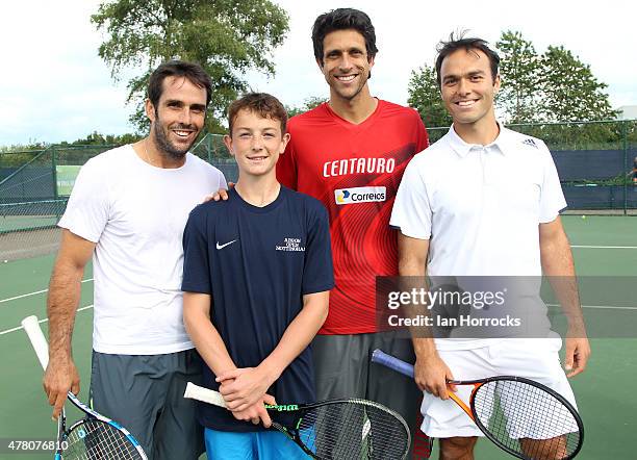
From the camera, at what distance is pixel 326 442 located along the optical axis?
92.5 inches

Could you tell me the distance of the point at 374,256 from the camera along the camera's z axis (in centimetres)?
263

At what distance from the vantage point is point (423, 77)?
37.5 metres

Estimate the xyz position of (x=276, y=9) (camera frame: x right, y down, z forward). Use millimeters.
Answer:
(-1935, -10105, 29484)

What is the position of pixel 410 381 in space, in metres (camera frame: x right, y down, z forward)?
(0.39, 0.64, 2.71)

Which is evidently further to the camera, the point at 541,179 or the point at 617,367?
the point at 617,367

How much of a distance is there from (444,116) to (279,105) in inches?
1322

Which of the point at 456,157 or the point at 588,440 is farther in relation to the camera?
the point at 588,440

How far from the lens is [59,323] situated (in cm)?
238

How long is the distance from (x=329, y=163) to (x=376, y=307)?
2.03ft

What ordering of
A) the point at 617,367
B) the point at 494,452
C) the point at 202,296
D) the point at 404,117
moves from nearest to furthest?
the point at 202,296
the point at 404,117
the point at 494,452
the point at 617,367

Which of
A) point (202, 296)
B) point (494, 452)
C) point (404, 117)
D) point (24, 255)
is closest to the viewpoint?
point (202, 296)

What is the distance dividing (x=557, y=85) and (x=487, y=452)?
30.7 meters

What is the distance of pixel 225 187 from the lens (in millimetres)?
2633

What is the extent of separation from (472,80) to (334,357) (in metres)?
1.22

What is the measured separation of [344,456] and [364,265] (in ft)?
2.44

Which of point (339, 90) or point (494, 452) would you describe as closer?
point (339, 90)

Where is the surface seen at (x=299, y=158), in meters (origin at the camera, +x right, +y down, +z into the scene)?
(-0.08, -0.30, 2.67)

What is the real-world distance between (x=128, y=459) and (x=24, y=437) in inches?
79.1

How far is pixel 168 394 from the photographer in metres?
2.51

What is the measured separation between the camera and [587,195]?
1617cm

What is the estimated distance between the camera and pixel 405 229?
7.98ft

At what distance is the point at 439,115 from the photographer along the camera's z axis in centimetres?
3497
